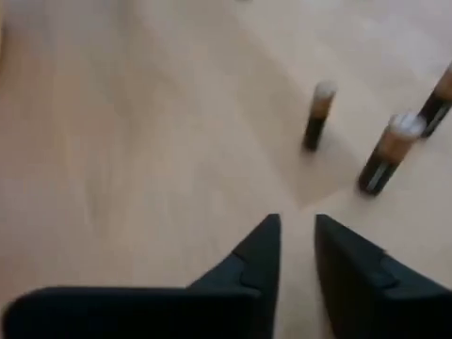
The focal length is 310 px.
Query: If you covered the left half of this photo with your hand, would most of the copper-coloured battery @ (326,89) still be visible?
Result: Yes.
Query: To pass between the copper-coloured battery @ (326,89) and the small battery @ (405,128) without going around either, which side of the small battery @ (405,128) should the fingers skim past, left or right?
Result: Left.
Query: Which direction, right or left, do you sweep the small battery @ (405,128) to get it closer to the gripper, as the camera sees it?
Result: Left.
